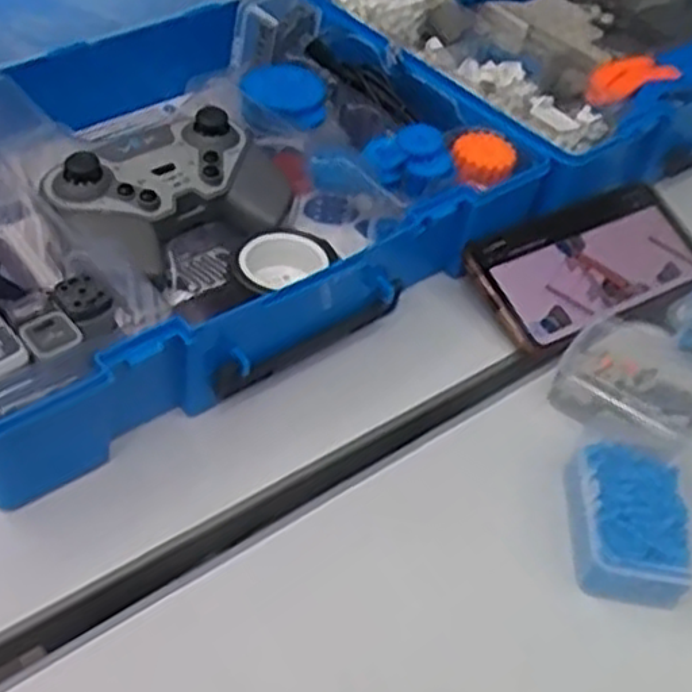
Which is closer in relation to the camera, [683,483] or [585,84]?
[683,483]

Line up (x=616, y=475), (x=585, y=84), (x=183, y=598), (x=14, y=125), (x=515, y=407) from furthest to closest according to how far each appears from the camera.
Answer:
(x=585, y=84), (x=14, y=125), (x=515, y=407), (x=616, y=475), (x=183, y=598)

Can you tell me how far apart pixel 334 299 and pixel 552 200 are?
0.593 feet

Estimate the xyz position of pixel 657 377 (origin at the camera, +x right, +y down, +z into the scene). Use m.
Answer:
(0.160, 0.015, 0.495)

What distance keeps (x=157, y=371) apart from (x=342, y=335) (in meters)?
0.121

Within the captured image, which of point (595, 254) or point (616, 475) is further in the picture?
point (595, 254)

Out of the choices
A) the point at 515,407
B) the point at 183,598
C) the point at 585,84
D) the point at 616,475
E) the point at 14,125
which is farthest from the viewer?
the point at 585,84

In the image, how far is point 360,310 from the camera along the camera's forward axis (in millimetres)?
486

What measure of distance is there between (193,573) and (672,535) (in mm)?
216

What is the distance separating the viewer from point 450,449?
467 mm

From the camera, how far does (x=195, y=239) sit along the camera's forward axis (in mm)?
515

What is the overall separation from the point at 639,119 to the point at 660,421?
0.692 ft

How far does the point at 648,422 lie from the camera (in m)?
0.474

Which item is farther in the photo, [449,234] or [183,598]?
[449,234]

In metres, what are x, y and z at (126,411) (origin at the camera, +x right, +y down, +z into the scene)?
(-0.107, 0.031, 0.419)

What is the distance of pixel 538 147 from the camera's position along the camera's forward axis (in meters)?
0.539

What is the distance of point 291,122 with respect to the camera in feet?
1.820

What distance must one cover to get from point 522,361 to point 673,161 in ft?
0.708

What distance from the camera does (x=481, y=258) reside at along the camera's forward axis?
524 mm

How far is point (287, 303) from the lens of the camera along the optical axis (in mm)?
436

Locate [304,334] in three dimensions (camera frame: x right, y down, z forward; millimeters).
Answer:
(-23, -7, 469)

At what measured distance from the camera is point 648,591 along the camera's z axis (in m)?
0.422

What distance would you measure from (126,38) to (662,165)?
0.373 m
